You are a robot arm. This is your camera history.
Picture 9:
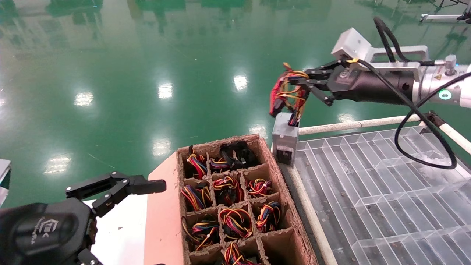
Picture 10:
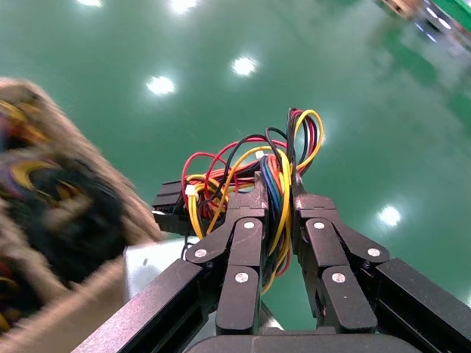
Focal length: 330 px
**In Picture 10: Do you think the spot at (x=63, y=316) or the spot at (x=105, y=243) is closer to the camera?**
the spot at (x=63, y=316)

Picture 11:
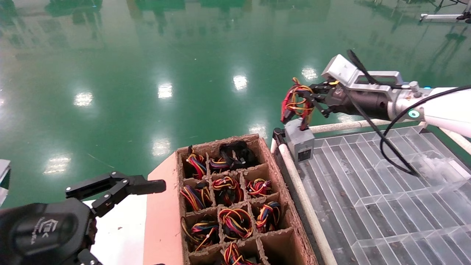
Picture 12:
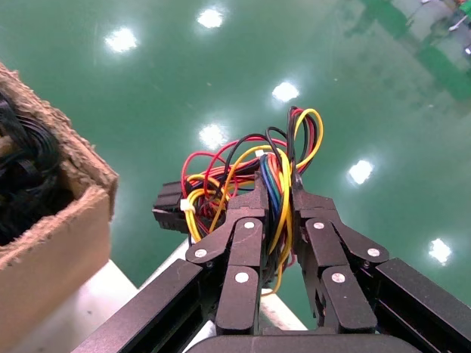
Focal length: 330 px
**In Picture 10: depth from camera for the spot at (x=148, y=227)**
roughly 37 cm

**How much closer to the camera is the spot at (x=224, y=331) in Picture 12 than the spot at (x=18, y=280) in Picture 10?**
25 cm

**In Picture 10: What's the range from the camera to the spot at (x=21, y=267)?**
roughly 32 cm

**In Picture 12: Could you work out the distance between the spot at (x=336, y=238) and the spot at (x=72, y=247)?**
roughly 26 cm

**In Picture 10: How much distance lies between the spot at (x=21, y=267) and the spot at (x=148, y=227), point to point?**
roughly 12 cm

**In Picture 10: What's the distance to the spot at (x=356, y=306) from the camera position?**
roughly 8 cm

